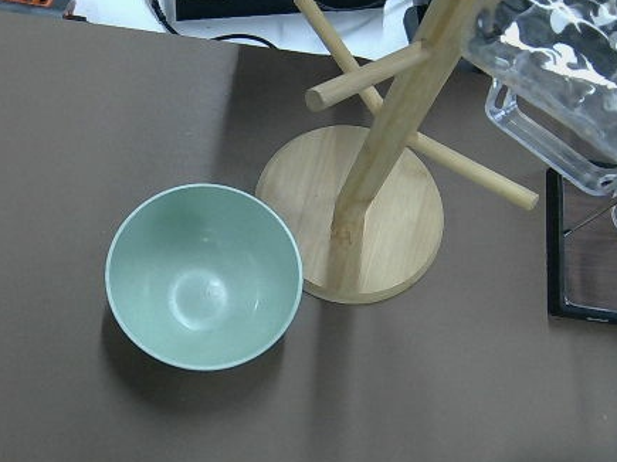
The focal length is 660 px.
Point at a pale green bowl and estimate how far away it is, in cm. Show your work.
Position in the image: (204, 261)
Edge pixels: (105, 277), (301, 277)
Apparent size = 301 - 105 = 196 px
True size ~ 13.4 cm
Distance = focal length * true size / apparent size = 660 * 13.4 / 196 = 45.1 cm
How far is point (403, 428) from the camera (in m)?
0.47
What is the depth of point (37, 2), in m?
0.66
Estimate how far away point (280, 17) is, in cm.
70.7
